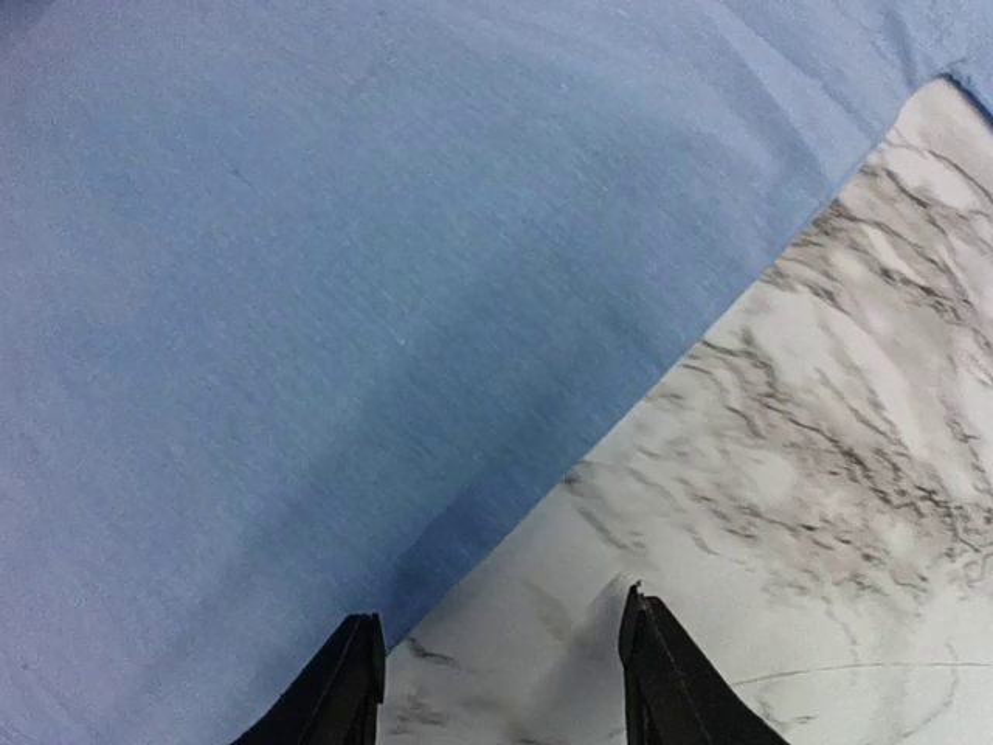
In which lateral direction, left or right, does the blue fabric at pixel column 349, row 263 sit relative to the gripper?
Left
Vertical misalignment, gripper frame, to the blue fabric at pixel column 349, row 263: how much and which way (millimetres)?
Up 60 millimetres
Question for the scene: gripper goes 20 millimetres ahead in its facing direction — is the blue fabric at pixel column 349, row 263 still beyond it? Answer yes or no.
Yes
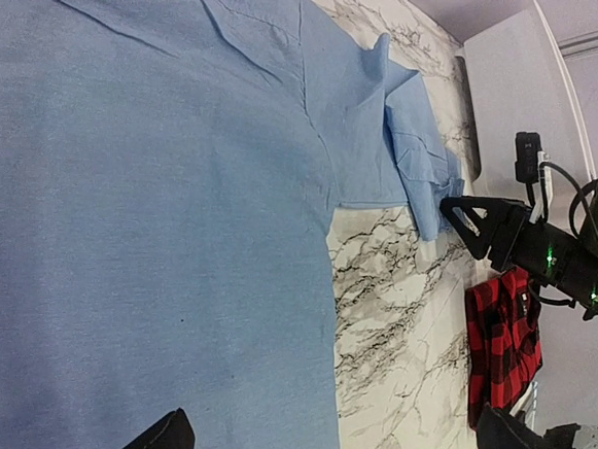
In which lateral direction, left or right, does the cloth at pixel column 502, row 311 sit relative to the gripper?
Right
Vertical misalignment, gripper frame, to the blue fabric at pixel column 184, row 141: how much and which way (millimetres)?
Up 70 millimetres
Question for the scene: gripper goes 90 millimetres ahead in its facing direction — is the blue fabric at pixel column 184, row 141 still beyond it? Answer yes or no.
Yes
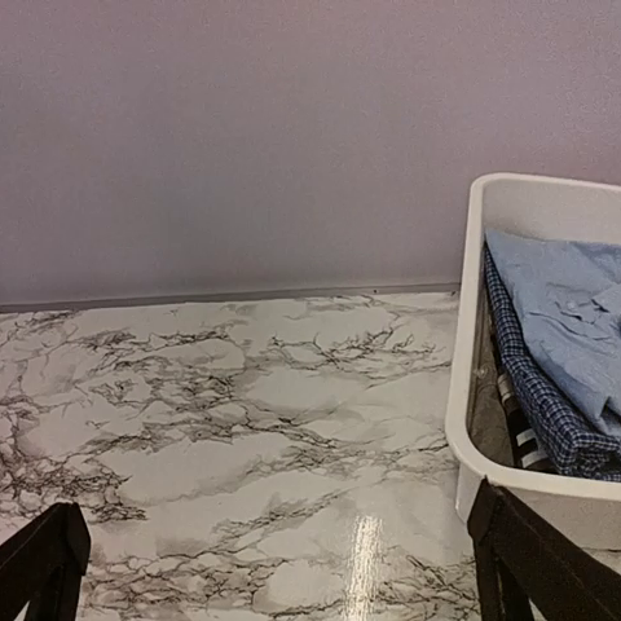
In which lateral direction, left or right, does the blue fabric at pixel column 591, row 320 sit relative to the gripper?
Right
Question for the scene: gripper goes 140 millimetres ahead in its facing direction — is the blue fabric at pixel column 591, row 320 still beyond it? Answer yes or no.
Yes
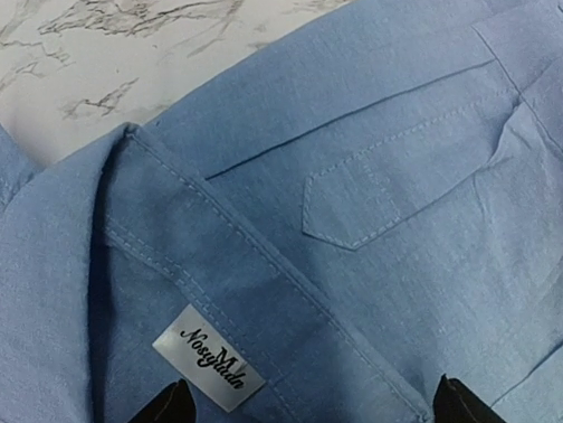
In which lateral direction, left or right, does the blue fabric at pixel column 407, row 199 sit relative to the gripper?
Right
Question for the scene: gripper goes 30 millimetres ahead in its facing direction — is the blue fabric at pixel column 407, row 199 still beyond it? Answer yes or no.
Yes
